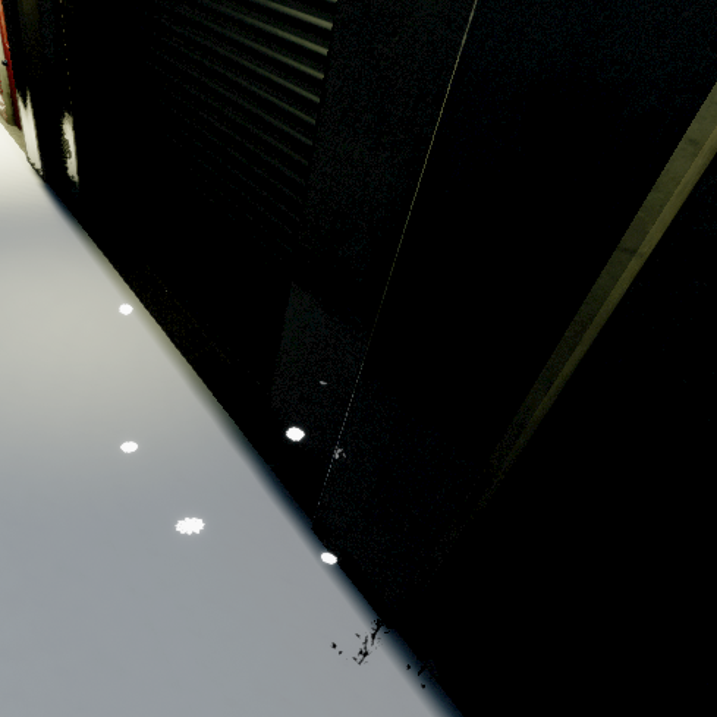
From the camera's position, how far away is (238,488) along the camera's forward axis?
12.1 feet

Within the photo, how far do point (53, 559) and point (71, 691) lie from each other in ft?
2.70

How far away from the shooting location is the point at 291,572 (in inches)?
126

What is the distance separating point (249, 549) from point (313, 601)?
0.58 m

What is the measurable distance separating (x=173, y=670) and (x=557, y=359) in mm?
2627

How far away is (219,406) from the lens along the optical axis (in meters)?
4.37

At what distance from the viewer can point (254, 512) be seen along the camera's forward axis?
353cm

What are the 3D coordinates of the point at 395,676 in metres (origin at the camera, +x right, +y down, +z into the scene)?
(0.23, 2.00, 2.79)

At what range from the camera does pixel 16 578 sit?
9.07 ft

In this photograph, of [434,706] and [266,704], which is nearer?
[266,704]

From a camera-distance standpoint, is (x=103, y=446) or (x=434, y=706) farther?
(x=103, y=446)

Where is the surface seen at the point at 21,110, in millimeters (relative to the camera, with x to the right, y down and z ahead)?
(-5031, -3666, 7475)

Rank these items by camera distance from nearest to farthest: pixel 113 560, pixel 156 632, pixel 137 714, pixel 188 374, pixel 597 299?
1. pixel 597 299
2. pixel 137 714
3. pixel 156 632
4. pixel 113 560
5. pixel 188 374

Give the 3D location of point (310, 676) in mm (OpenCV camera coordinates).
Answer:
(-287, 1904, 2675)

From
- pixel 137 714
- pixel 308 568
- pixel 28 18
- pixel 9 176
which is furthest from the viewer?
pixel 9 176

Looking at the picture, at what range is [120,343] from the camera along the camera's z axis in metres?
4.78

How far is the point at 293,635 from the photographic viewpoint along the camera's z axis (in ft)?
9.35

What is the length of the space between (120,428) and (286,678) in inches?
92.9

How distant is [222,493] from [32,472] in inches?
51.5

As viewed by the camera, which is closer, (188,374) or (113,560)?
(113,560)

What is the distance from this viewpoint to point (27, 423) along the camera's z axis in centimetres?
372

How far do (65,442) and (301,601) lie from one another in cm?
220

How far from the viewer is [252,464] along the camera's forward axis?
154 inches
